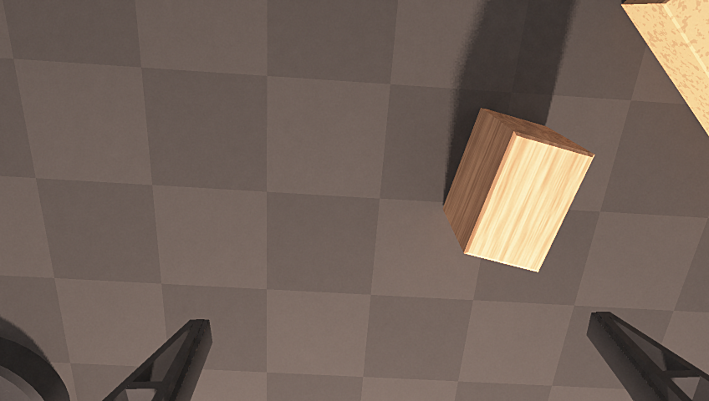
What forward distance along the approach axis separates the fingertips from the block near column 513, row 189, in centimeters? 6.0 centimeters.
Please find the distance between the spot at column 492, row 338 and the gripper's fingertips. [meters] 0.157 meters.
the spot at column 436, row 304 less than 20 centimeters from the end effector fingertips Yes.
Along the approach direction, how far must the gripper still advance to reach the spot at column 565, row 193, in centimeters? 6.0 centimeters.
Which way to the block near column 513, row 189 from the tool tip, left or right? Right.
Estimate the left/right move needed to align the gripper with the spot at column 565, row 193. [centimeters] Right by 7.0 centimeters.
